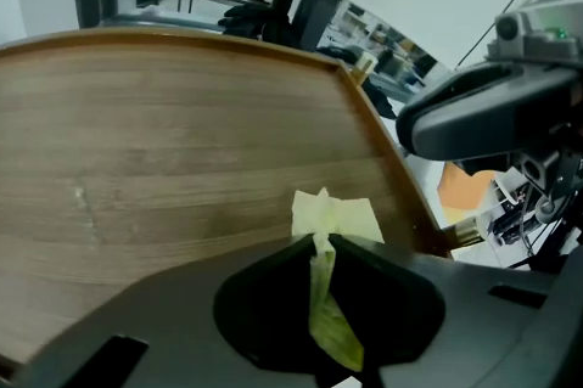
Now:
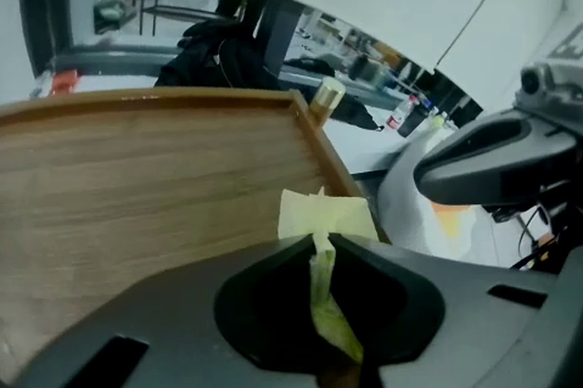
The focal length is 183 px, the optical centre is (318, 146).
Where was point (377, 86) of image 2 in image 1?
[400, 82]
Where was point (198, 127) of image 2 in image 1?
[279, 70]
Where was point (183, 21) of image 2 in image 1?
[218, 2]
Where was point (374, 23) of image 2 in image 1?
[401, 20]
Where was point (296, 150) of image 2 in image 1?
[341, 96]
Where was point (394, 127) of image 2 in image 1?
hidden
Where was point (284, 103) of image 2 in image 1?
[329, 68]
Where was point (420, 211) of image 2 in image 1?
[428, 197]
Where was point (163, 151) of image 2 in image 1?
[258, 79]
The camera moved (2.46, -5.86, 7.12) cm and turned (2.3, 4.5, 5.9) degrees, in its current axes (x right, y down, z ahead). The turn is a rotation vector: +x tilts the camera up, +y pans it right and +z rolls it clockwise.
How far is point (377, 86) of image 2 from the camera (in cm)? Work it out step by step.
Same point in image 1: (400, 82)
Lens distortion: too large to triangulate
Estimated depth ≈ 136.7 cm
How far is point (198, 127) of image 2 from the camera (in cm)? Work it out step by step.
Same point in image 1: (279, 70)
Lens distortion: too large to triangulate
Estimated depth ≈ 12.9 cm
